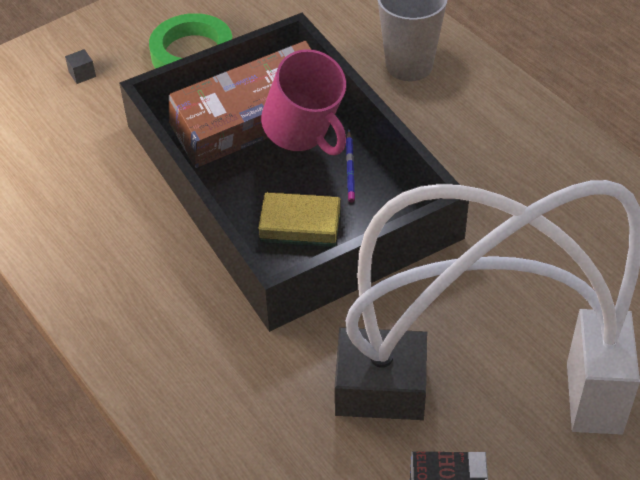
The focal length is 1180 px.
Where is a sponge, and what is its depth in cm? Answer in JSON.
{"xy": [299, 219], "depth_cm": 136.3}
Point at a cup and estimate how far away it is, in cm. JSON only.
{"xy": [410, 36], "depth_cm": 148.5}
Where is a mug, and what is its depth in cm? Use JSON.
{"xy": [308, 90], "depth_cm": 142.7}
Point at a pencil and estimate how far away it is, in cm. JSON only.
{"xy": [350, 168], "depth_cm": 143.8}
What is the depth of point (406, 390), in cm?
117.6
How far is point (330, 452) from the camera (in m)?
1.194
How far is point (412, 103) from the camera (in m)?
1.526
